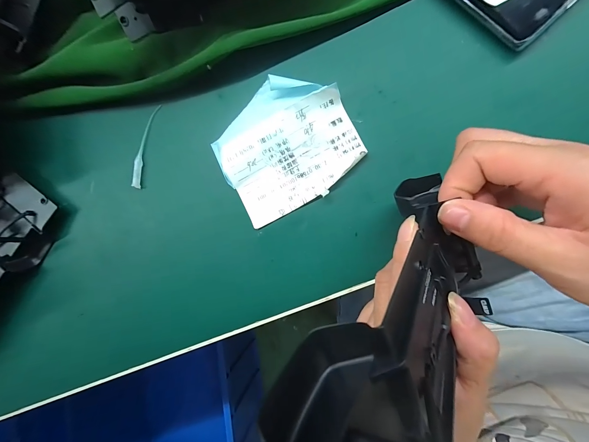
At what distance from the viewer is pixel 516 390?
224 mm

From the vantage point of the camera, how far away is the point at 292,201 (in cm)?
19.8

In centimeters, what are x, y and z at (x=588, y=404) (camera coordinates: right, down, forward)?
(22.8, 14.2, 20.6)

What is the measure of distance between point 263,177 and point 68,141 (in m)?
0.179

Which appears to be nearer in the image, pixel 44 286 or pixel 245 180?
pixel 245 180

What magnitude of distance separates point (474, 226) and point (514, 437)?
0.523 ft

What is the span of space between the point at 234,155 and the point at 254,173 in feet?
0.064

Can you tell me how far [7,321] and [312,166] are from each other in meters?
0.282

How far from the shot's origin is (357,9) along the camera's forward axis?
0.629ft

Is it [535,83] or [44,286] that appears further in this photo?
[44,286]

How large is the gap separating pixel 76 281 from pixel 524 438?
1.153 feet

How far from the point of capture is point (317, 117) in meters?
0.195

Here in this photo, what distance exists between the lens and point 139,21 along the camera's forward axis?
19.4 centimetres

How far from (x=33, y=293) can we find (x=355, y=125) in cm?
30.0

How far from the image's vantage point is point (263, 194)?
20.2 centimetres

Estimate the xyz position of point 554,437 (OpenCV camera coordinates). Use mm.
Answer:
(158, 132, 161)

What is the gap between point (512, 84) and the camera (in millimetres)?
181

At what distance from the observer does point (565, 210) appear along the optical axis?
10.4 centimetres

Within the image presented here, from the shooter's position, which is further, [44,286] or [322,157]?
[44,286]

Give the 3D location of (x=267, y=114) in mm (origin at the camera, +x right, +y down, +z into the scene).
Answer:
(-20, -79, 196)

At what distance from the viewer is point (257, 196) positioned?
20.3 cm
